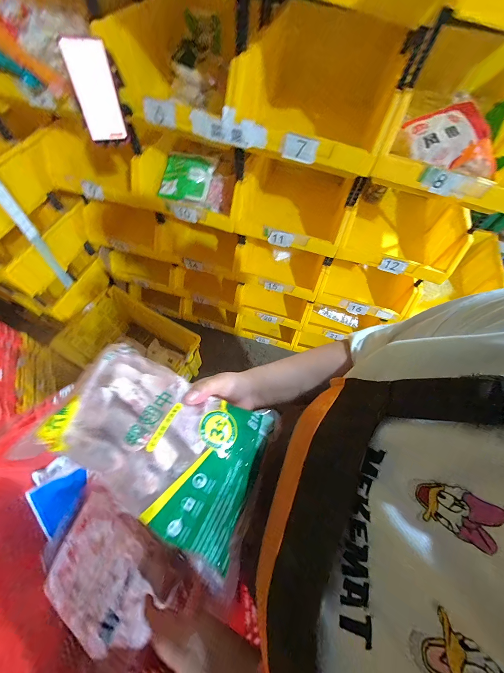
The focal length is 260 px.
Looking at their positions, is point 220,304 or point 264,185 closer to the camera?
point 264,185

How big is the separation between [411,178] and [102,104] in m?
0.685

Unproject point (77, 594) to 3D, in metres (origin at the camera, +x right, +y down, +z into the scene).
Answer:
(-0.338, 0.499, 0.496)

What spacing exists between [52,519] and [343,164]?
1.087 m

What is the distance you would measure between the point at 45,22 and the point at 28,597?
1.210 m

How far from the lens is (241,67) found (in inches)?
22.36

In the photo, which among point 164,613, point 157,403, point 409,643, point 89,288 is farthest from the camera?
point 89,288

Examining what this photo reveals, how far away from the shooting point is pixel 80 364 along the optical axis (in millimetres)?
1255

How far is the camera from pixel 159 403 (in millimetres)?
287

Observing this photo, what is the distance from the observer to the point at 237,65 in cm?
56.4

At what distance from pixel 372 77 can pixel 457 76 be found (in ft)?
1.152

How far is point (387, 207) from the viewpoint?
39.09 inches

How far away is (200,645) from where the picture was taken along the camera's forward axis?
1.096ft

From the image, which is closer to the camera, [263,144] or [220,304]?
[263,144]

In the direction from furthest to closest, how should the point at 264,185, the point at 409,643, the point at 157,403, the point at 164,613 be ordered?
the point at 264,185 > the point at 164,613 > the point at 157,403 > the point at 409,643

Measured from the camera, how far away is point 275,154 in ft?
2.086

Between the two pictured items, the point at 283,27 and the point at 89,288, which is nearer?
the point at 283,27

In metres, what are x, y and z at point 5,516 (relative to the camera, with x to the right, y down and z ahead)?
(-0.514, 0.375, 0.533)

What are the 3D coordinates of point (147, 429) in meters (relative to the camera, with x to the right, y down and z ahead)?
(-0.110, 0.098, 0.269)

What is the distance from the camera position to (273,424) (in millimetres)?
337

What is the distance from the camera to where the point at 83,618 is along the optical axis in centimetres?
48.1

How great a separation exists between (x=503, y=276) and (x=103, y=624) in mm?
1523

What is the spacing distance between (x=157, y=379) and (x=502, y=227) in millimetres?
1560
